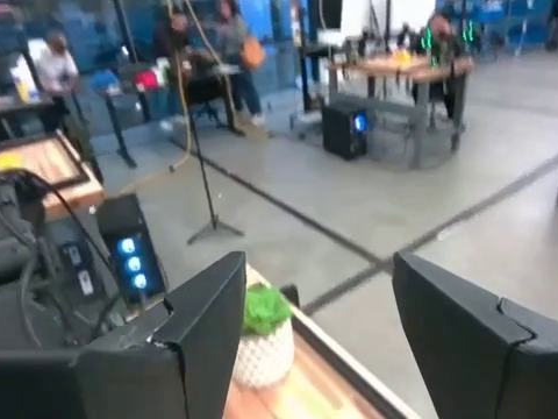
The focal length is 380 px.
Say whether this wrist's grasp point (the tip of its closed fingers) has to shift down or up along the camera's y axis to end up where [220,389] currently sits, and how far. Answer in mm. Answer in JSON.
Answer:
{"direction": "down", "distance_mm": 20}

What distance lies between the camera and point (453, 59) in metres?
3.31

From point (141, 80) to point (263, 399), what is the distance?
4269mm

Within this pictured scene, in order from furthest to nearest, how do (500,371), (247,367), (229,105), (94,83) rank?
(229,105), (94,83), (247,367), (500,371)

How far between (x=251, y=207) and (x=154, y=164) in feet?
5.71

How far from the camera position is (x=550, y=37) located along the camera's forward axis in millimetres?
6045

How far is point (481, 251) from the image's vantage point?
2341 mm

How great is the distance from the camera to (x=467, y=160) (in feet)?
11.65

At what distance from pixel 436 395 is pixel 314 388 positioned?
25.48 inches

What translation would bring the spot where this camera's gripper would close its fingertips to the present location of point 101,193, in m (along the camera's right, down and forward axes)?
(-0.752, -0.084, 1.490)

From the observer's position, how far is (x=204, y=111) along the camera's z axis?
17.566 feet

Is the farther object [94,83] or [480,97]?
[480,97]

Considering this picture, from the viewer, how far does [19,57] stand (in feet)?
9.69

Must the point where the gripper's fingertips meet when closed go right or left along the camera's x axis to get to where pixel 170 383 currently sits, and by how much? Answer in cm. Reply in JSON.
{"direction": "left", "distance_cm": 3.0}

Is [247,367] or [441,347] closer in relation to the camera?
[441,347]

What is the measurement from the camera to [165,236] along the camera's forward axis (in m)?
2.94

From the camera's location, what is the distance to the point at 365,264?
235.2 centimetres

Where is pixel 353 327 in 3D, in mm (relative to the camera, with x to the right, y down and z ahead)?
(384, 601, 1921)

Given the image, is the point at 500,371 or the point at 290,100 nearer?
the point at 500,371

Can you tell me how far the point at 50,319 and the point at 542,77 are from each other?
721.8cm

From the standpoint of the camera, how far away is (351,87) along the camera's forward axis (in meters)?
4.05

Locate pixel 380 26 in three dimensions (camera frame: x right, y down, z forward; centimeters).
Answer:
(104.6, -188.0, 381.3)

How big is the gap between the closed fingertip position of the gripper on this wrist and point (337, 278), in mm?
2224

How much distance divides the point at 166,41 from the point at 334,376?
4.60 meters

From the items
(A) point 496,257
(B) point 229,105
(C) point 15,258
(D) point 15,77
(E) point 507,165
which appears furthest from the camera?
(B) point 229,105

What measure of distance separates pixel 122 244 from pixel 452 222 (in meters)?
2.16

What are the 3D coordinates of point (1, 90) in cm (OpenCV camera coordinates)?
(-242.8, -104.5, 336.5)
